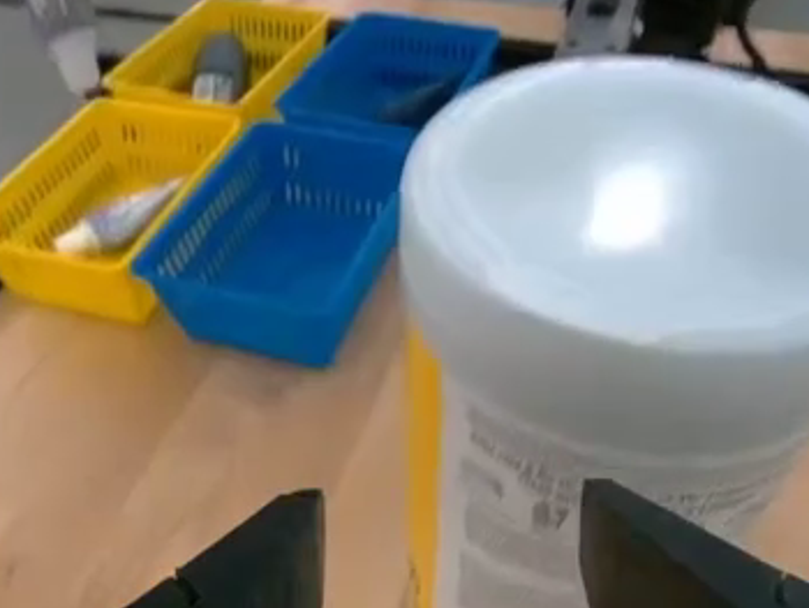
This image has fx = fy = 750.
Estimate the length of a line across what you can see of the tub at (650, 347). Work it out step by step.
Actual size ≈ 9.7 cm
Edge pixels: (400, 230), (774, 493)
Size in the image = √((774 − 400)² + (493 − 230)²) = 457 px
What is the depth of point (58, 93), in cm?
230.5
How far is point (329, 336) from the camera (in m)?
0.381
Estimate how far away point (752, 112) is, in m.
0.167
